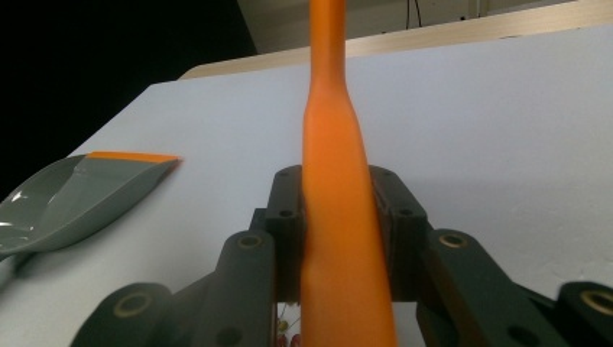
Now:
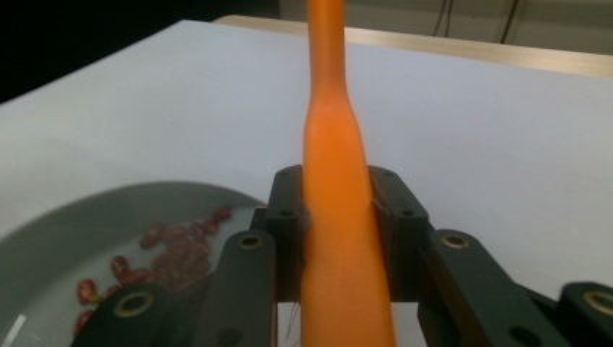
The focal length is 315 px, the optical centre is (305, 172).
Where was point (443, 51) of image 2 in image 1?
[389, 48]
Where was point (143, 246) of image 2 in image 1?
hidden
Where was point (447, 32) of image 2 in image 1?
[420, 20]
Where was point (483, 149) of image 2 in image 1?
[422, 144]
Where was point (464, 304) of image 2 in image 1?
on the gripper
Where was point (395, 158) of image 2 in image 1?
hidden
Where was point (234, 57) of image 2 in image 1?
[195, 109]
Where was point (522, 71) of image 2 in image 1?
[459, 51]
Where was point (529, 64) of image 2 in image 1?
[473, 39]
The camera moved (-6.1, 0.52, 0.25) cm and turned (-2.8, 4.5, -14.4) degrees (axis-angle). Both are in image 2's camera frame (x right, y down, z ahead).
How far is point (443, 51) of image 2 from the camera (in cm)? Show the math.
Same point in image 1: (389, 48)
Lens distortion: small
Corrected for the turn = (389, 48) rotated by (2.8, -4.5, 14.4) degrees = (394, 55)
Parallax in x = 394 - 443 = -49 px
Pixels from centre = 394 - 305 = 89 px
Depth = (focal length · move right - pixels from centre · move ahead) / parallax = (315 · (-6.1) - 89 · 0.25) / (-49) = (-1921.5 - 22.25) / (-49) = -1943.75 / (-49) = 39.7 cm
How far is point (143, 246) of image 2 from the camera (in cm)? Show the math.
Same point in image 1: hidden, so can't triangulate
Estimated depth ≈ 19.8 cm
